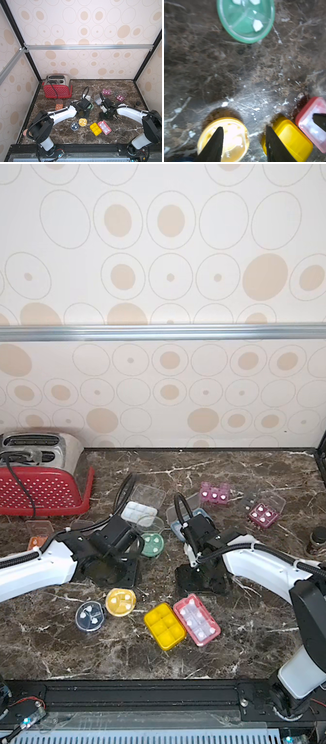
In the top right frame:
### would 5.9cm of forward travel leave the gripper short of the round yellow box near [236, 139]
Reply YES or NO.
NO

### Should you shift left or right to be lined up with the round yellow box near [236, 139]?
left

